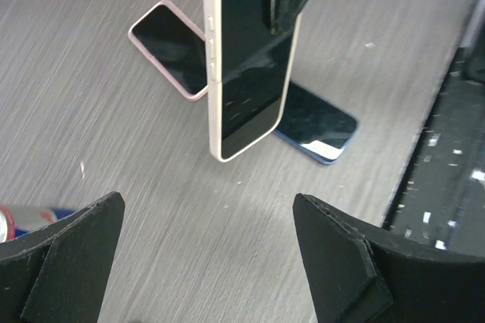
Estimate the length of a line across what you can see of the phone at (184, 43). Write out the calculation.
Real span ≈ 8.2 cm
Opposite edges: (158, 69), (200, 29)
Span in the image = √((200 − 158)² + (69 − 29)²) = 58 px
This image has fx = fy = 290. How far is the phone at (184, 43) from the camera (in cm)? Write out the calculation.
Depth = focal length × real span ÷ span in the image = 290 × 8.2 ÷ 58 = 41.0 cm
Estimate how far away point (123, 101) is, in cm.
41.1
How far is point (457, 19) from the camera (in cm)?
37.8
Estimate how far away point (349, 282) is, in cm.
9.0
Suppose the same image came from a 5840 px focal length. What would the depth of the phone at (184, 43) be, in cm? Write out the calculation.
Depth = focal length × real span ÷ span in the image = 5840 × 8.2 ÷ 58 = 825.7 cm
